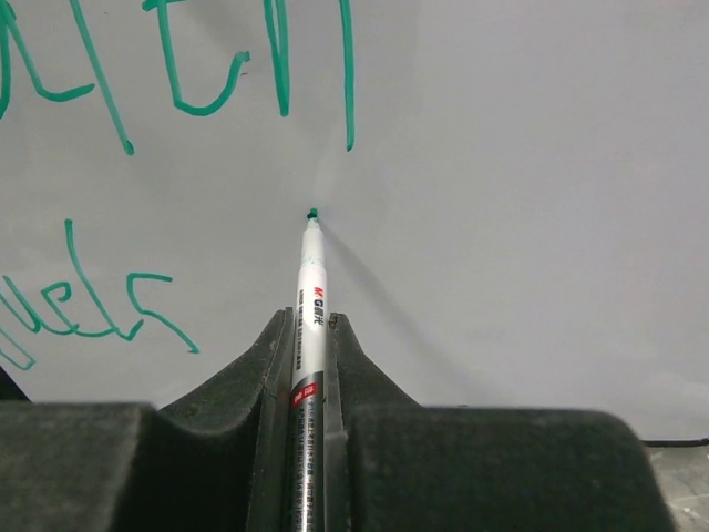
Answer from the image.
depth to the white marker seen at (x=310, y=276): 15.6cm
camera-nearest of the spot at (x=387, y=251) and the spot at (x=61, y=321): the spot at (x=387, y=251)
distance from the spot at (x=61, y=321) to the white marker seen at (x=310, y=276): 15.6cm
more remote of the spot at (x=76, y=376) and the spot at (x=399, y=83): the spot at (x=76, y=376)
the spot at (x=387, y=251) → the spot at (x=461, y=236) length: 3.0cm
